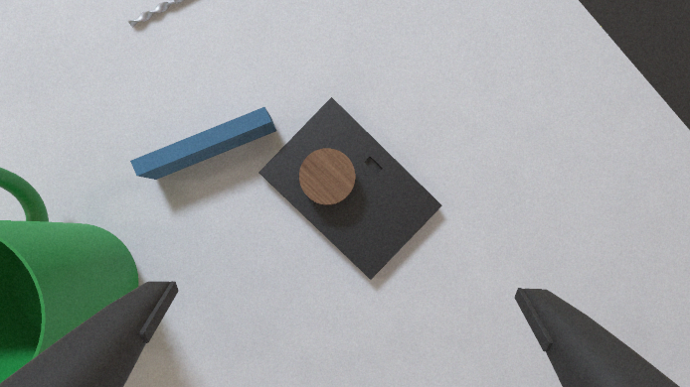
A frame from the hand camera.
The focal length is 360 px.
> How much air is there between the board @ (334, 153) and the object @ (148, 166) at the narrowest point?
12mm.
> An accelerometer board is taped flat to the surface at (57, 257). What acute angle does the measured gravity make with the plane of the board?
2 degrees.
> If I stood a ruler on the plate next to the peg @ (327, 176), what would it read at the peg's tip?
15mm.
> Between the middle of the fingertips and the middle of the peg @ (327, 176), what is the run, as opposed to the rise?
45mm.
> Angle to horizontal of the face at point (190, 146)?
0 degrees.
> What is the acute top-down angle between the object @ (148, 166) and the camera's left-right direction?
22 degrees.
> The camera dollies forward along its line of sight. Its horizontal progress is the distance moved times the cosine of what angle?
86 degrees.
